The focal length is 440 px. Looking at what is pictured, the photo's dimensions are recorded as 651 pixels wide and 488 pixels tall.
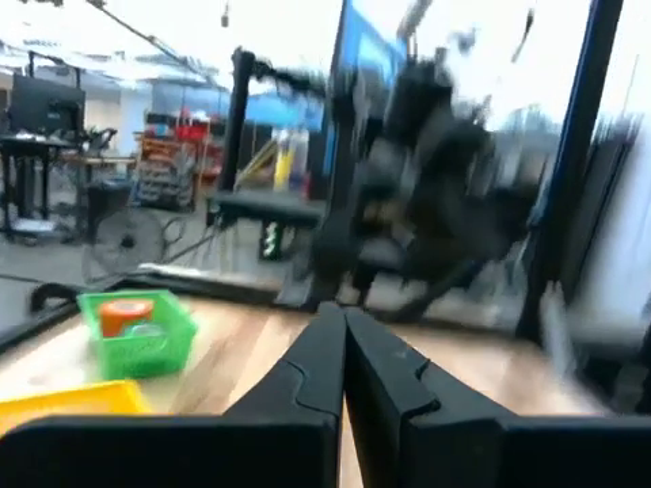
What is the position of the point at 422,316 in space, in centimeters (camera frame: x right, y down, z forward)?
(17.2, 12.9, 79.3)

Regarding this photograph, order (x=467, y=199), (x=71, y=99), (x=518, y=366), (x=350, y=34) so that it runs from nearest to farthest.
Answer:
1. (x=467, y=199)
2. (x=518, y=366)
3. (x=350, y=34)
4. (x=71, y=99)

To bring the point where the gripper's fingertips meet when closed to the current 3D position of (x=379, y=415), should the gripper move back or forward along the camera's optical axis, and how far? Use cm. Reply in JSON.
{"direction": "back", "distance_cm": 3.7}

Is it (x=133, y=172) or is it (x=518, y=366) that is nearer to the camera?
(x=518, y=366)

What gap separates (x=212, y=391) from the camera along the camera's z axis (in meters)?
0.45

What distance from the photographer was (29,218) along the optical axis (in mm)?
3214

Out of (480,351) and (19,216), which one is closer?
(480,351)

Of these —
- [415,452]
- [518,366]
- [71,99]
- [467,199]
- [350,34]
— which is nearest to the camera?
[415,452]

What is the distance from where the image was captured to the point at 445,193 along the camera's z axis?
364 millimetres

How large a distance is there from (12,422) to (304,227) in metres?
0.73

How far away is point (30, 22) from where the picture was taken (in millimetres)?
3555

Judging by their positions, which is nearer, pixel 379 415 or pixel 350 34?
pixel 379 415

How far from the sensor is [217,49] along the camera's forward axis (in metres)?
3.75

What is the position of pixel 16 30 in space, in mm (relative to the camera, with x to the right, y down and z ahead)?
(-2610, -1809, 3555)

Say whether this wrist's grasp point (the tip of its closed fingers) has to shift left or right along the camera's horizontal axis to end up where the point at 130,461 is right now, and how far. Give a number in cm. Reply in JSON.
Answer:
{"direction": "left", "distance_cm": 2.0}

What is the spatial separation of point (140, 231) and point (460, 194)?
3016 mm

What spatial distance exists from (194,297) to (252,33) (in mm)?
3554

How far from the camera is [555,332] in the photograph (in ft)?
2.29

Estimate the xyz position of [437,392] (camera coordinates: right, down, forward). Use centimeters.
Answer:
(1.6, 2.2, 6.5)

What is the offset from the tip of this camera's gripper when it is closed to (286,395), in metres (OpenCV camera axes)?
(-0.010, 0.002, -0.047)

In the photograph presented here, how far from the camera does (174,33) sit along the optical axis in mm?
3703

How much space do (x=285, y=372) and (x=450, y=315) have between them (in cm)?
79.3

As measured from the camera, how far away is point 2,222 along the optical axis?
3182 millimetres

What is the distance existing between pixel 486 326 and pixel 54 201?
11.999ft

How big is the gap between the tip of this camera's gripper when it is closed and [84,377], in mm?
428

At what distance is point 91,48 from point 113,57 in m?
0.19

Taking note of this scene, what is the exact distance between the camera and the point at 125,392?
0.36 m
